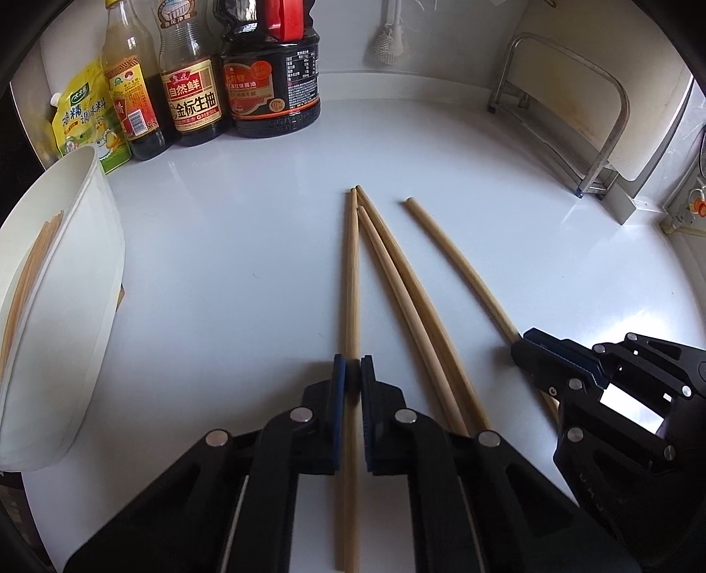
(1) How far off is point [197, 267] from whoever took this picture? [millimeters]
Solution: approx. 155 millimeters
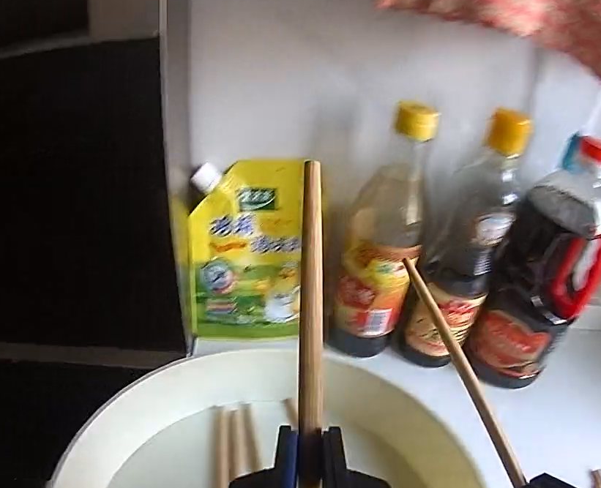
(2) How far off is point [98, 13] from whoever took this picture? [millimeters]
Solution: approx. 238 millimeters
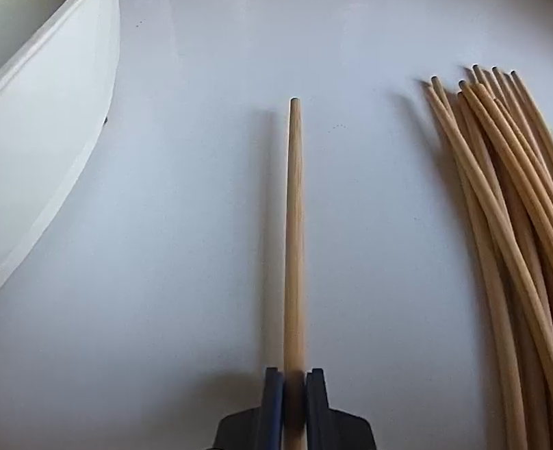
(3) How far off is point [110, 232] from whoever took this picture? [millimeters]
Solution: approx. 156 millimeters
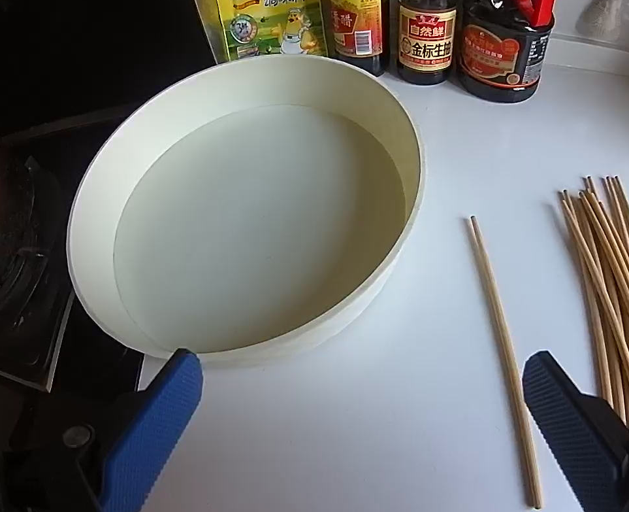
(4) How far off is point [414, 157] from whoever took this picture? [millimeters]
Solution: approx. 280 millimeters
